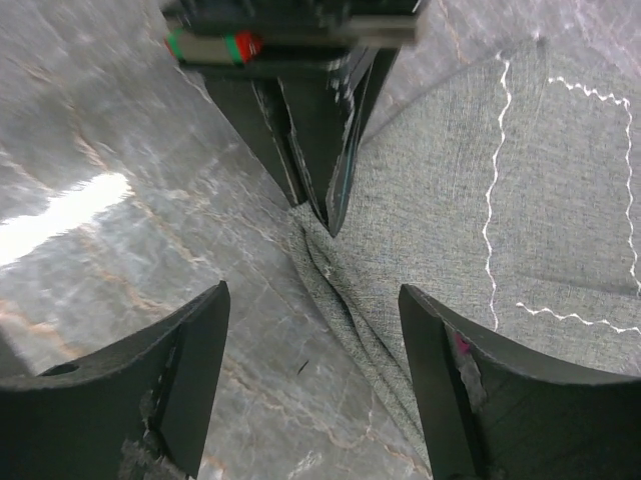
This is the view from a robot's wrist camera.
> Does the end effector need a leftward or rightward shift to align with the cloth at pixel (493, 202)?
Hmm, right.
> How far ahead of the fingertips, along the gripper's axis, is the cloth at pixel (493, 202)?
Close to 10.3 centimeters.
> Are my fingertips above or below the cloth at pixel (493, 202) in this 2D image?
The fingertips appear below the cloth at pixel (493, 202) in the 2D image.
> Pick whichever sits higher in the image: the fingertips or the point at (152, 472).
The fingertips are higher in the image.
